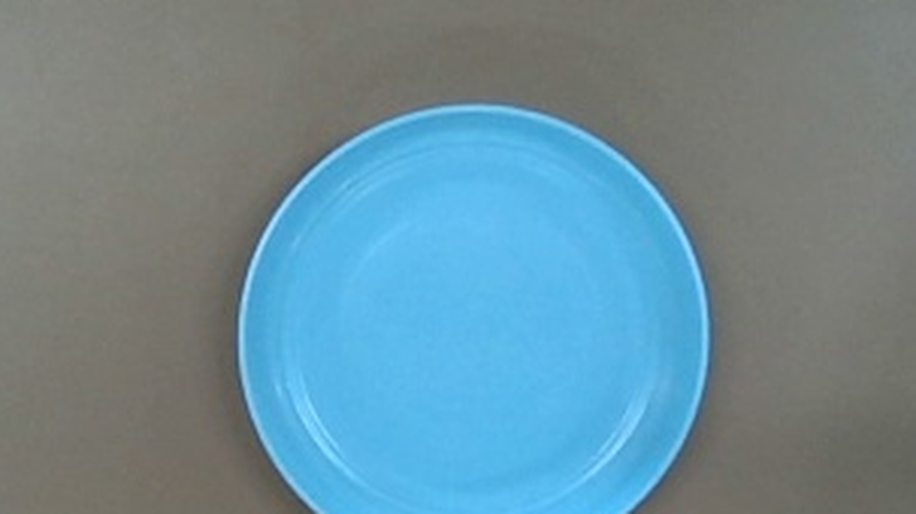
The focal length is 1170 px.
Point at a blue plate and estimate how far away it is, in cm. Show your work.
Pixel: (476, 306)
Edges: (309, 502), (638, 173)
Size in the image = sqrt((638 - 309)^2 + (502 - 173)^2) = 465 px
Actual size ≈ 19.9 cm
Distance from the camera = focal length * actual size / size in the image = 1170 * 19.9 / 465 = 50.1 cm
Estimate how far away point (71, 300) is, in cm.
51.9
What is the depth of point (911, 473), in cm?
52.4
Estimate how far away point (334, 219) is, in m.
0.502
